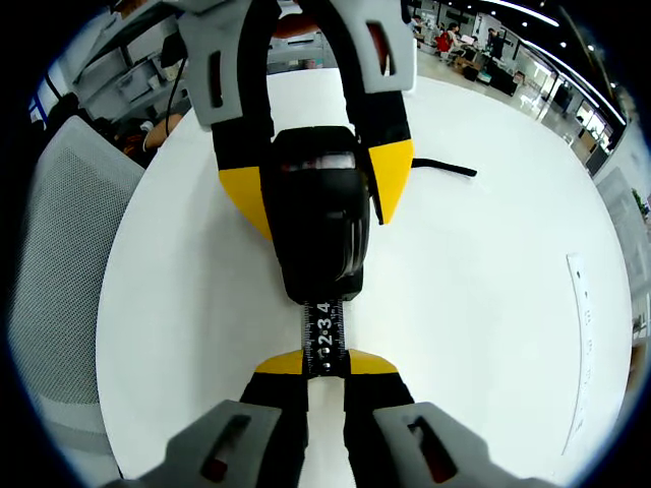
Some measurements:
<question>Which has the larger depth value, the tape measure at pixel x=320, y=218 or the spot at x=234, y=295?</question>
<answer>the spot at x=234, y=295</answer>
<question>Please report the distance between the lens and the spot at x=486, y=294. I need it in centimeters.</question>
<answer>13.0 centimeters</answer>
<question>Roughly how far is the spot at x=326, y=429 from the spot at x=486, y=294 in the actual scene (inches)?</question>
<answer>5.9 inches</answer>
